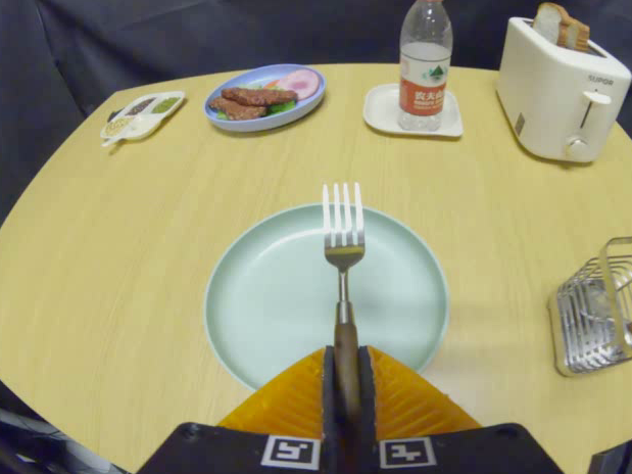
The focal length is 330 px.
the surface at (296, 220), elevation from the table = 2 centimeters.
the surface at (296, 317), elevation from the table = 0 centimeters.
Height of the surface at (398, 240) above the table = 2 centimeters.
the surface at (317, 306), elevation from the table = 0 centimeters.
